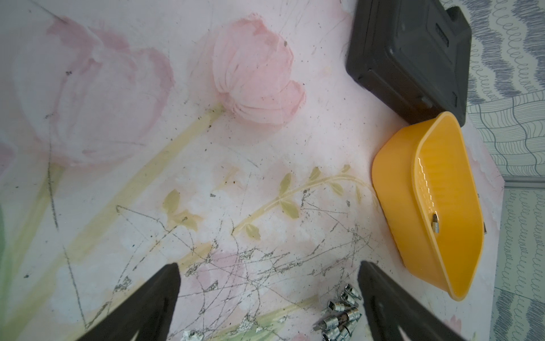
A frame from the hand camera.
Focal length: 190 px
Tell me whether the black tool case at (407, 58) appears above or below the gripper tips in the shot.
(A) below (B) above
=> (B)
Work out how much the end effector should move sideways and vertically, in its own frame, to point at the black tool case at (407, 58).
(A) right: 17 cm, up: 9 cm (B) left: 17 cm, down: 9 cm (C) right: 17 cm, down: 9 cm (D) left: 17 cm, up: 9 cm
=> (A)
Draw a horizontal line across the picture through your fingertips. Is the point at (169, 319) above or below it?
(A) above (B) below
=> (B)
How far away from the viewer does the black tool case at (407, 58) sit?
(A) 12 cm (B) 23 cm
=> (B)
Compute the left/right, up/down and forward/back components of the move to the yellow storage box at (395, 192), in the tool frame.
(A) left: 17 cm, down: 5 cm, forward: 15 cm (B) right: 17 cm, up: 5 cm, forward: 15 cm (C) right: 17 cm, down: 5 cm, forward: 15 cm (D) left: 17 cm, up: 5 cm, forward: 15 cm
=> (C)
